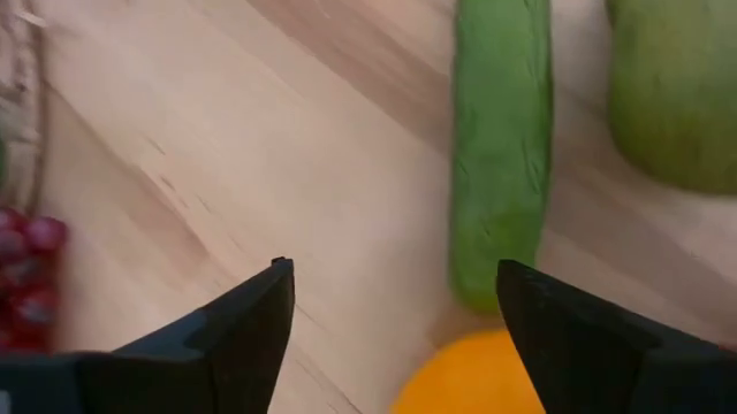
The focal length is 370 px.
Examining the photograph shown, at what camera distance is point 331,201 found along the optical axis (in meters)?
0.18

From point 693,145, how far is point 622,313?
57mm

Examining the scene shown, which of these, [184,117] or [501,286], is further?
[184,117]

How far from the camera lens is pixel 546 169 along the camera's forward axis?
13.0 cm

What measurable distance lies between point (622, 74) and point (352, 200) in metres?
0.11

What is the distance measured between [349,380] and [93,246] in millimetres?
168

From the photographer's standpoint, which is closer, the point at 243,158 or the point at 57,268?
the point at 243,158

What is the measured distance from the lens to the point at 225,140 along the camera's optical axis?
0.639 feet

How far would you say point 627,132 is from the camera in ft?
0.36

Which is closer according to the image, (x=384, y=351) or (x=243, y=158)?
(x=384, y=351)

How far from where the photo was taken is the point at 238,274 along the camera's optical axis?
0.19 metres

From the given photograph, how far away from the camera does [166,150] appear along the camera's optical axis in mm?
205

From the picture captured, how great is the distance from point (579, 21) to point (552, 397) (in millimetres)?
145

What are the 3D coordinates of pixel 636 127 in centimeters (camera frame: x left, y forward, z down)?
(-7.8, 10.6, -2.4)

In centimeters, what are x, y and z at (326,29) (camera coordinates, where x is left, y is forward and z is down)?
(1.9, 18.1, -8.8)

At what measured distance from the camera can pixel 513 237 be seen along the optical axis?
4.98 inches

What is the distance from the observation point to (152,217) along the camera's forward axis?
206 mm
